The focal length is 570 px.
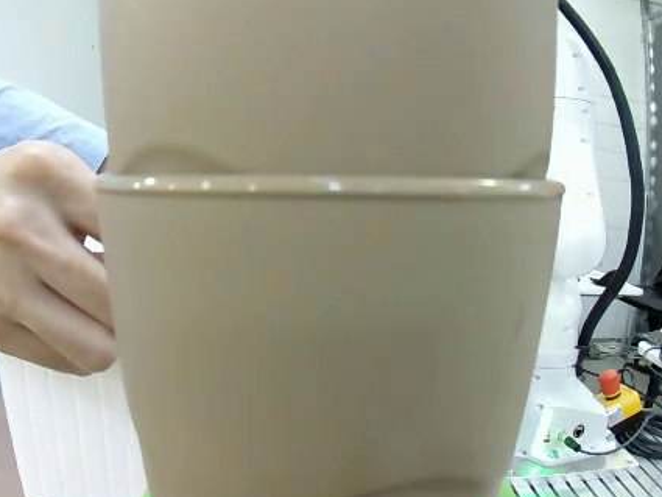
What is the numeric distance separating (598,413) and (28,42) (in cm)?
262.0

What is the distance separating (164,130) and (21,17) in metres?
2.693

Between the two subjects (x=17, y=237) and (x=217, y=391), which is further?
(x=17, y=237)

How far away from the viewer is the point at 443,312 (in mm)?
67

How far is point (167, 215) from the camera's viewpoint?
0.065 metres

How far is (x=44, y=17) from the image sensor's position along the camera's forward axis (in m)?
2.376

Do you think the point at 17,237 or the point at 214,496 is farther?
the point at 17,237

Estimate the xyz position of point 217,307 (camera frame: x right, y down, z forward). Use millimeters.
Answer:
(-13, 7, 66)

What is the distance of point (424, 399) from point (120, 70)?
0.057 metres

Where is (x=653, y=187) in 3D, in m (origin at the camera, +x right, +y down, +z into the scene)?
(2.610, -0.540, 4.063)

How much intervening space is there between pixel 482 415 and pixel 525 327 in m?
0.014

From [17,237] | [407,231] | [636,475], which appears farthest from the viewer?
[636,475]

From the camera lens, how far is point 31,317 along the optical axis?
19.6 centimetres

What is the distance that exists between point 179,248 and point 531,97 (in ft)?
0.159

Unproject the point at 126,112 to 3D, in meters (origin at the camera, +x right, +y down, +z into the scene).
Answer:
(-0.025, -0.018, 0.068)

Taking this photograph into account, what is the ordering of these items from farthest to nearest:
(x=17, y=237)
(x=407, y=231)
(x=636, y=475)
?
(x=636, y=475) > (x=17, y=237) > (x=407, y=231)

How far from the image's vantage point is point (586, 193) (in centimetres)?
71.5

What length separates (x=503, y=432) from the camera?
81 mm

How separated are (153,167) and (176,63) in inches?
0.52

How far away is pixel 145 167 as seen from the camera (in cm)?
6.8

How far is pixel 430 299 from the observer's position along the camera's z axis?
6.6 cm

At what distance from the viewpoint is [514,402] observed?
0.266 ft

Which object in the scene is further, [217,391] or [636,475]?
[636,475]
